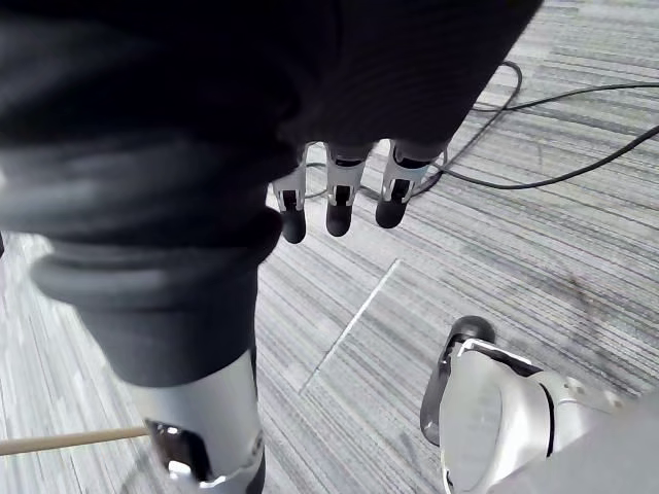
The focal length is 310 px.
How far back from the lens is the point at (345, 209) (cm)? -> Approximately 19.2 centimetres.
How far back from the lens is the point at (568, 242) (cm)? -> Approximately 45.8 centimetres.
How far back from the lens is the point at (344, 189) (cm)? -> Approximately 17.5 centimetres.
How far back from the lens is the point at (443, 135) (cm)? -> Approximately 9.8 centimetres.
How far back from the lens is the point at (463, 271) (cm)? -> Approximately 51.4 centimetres.
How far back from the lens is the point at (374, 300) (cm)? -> Approximately 57.4 centimetres.
